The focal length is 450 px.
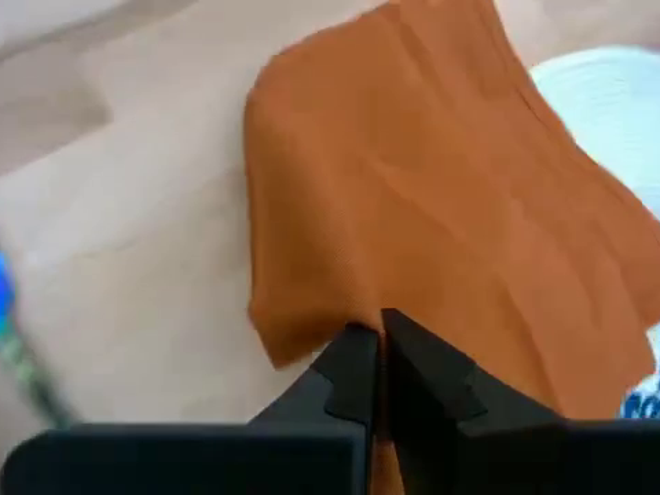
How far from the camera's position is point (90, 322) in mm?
202

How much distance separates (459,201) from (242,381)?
141 millimetres

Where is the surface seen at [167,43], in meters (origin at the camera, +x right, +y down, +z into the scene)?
(-0.080, -0.100, 0.219)

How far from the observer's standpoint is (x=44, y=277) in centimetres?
19.8

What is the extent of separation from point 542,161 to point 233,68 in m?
0.181

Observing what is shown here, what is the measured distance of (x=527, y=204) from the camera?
244 millimetres

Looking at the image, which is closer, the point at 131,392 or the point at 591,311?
the point at 131,392

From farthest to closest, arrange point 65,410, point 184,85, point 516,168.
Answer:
point 516,168 → point 184,85 → point 65,410

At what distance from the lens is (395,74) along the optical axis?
9.07 inches

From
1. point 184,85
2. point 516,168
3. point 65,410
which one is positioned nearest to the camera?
point 65,410

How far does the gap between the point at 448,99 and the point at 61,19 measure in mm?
194

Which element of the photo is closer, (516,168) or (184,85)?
(184,85)

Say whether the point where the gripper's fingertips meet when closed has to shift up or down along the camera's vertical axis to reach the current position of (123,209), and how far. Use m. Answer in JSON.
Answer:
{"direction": "up", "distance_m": 0.038}

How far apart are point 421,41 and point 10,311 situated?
23.9 centimetres

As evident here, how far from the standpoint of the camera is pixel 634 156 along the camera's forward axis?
295 mm

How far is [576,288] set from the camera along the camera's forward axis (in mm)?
237

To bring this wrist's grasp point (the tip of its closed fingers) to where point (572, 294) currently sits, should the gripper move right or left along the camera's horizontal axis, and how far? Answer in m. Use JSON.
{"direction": "right", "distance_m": 0.118}

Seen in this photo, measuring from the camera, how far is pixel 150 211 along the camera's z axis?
0.212 metres

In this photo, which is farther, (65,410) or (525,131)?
(525,131)

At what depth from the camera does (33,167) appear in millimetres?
200

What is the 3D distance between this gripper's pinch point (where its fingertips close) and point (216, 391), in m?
0.134

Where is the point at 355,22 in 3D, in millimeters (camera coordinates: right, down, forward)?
(13, -118, 234)

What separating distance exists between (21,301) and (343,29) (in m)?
0.201

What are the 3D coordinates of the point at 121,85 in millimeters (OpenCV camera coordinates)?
(-99, -77, 212)

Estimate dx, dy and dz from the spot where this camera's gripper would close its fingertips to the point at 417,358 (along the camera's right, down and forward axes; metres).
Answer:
(0.003, -0.001, -0.033)

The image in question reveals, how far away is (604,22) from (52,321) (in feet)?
1.231

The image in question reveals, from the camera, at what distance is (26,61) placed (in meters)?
0.202
